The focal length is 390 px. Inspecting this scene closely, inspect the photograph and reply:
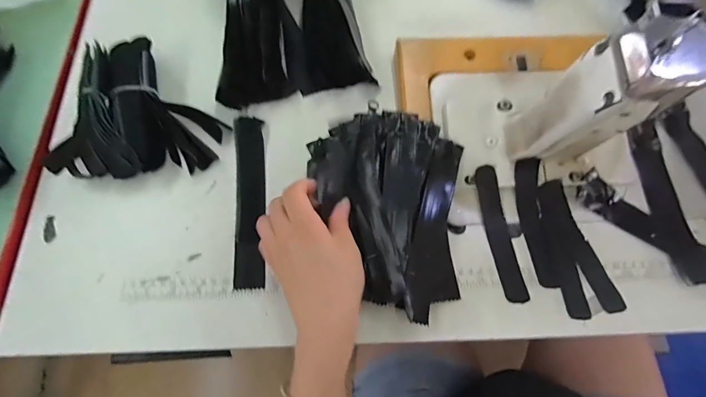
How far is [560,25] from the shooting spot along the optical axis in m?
0.528

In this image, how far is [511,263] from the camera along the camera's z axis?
0.399 meters

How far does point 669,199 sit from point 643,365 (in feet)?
0.793

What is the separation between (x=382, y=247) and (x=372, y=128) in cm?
12.1

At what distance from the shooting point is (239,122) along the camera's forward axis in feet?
1.469

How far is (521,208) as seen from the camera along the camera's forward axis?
41.4cm

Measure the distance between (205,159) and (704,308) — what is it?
53.7cm

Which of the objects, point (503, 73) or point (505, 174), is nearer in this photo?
point (505, 174)

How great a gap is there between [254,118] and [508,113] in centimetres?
28.8

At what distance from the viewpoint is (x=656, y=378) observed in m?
0.502

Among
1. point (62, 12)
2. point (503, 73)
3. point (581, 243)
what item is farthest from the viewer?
point (62, 12)

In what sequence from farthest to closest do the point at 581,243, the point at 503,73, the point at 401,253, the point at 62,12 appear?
the point at 62,12, the point at 503,73, the point at 581,243, the point at 401,253

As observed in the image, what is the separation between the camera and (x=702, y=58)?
0.869 ft

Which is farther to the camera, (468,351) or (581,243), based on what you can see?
(468,351)

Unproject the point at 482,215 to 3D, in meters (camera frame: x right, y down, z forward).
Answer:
(0.137, 0.018, 0.413)

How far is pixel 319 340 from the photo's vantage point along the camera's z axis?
307mm

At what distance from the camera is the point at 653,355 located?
19.96 inches

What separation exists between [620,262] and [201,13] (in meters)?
0.582

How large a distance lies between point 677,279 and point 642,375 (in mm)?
196

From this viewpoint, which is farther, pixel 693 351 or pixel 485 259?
pixel 693 351

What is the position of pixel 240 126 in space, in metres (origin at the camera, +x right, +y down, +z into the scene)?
(-0.128, -0.082, 0.447)

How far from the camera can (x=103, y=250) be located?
403mm

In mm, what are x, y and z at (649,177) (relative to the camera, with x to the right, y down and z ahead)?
(323, -23, 424)
